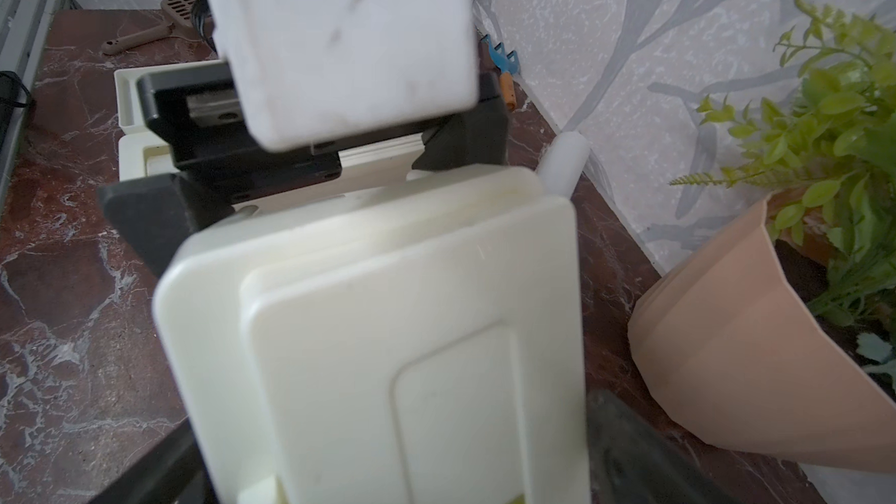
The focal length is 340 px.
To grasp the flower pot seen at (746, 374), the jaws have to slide right.
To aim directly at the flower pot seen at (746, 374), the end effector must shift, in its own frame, down.
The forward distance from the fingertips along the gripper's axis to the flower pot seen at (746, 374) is 12 centimeters.
